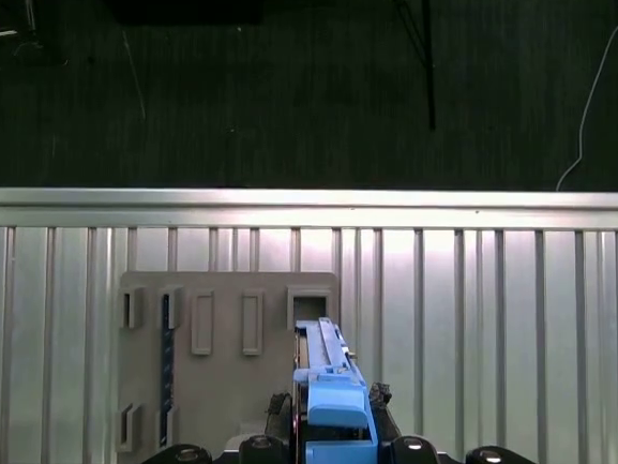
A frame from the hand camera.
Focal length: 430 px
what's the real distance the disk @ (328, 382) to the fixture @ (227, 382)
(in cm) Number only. 26.8
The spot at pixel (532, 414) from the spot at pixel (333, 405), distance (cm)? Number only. 36.7
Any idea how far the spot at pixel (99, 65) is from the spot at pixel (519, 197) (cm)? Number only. 121.1
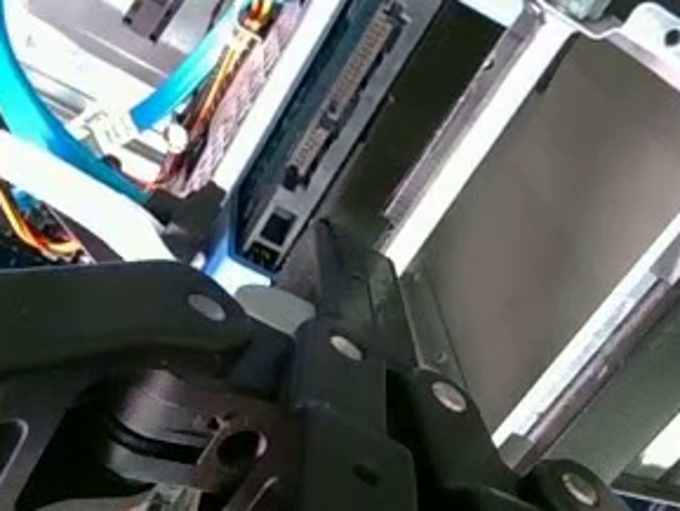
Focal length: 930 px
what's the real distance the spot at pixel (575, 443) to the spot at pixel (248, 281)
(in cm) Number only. 7.7
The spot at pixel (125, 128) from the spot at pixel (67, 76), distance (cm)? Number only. 6.1
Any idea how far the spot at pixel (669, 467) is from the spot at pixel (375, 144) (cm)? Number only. 30.5
